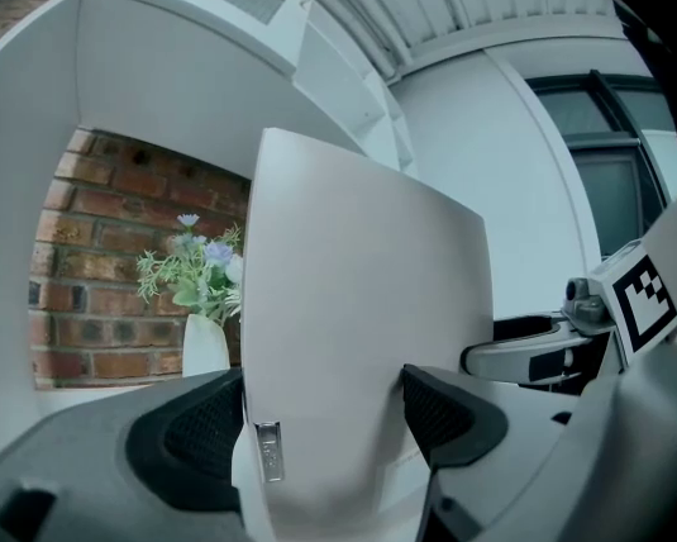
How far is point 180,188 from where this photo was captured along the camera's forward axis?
31.8 centimetres

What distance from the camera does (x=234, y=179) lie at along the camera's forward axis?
42.6 centimetres

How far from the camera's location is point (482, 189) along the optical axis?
0.740m

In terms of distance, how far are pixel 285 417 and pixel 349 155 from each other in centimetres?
12.1

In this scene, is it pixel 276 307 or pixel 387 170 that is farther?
pixel 387 170

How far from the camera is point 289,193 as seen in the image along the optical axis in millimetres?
74

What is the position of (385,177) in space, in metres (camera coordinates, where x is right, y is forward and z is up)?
(0.026, 0.098, 0.051)

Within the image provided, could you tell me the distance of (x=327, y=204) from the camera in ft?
0.261

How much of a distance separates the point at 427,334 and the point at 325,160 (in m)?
0.104

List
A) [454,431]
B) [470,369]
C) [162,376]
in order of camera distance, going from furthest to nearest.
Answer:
[162,376]
[470,369]
[454,431]

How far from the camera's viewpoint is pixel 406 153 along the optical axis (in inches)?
28.77

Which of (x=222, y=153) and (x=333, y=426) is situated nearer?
(x=333, y=426)

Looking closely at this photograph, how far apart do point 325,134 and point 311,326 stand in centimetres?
33.5

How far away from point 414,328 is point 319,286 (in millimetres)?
58

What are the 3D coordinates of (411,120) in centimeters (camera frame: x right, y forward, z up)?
(44.7, 94.3, 88.2)

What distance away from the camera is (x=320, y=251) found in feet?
0.248

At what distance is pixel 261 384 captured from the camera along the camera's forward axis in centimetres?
6.0

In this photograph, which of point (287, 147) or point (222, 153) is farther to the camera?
point (222, 153)

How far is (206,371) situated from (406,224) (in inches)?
11.17

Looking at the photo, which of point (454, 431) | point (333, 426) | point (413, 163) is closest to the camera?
point (454, 431)

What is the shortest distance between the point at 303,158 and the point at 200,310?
247 millimetres

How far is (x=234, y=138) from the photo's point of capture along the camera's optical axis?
26.9 centimetres

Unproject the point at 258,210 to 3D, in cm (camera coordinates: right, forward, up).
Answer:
(-3.0, 6.8, 2.3)
